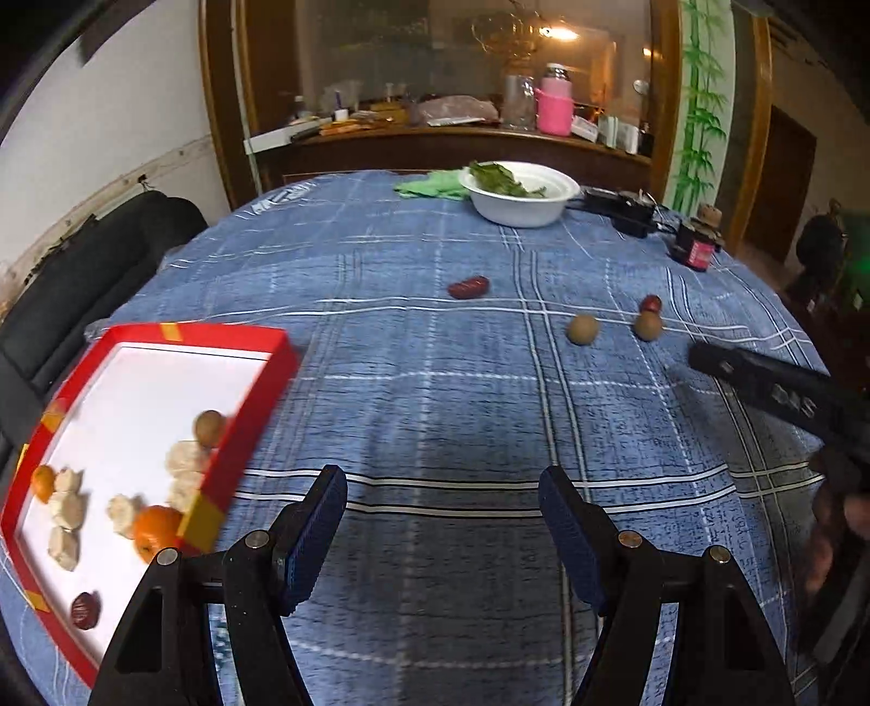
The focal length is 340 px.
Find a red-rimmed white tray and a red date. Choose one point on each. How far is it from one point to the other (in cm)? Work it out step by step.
Red-rimmed white tray: at (149, 383), depth: about 20.2 cm
Red date: at (472, 288), depth: about 25.2 cm
Offset in the image plane: about 27.6 cm
Depth offset = 25.2 - 20.2 = 5.0 cm
Total distance = sqrt(offset in the image plane^2 + depth offset^2) = sqrt(27.6^2 + 5.0^2) = 28.0 cm
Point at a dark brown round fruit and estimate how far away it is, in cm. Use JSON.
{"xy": [210, 425], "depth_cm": 15.8}
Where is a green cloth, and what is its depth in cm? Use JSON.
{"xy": [439, 184], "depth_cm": 44.7}
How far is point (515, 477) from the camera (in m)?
0.157
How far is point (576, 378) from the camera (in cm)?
20.0
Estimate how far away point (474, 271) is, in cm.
28.0
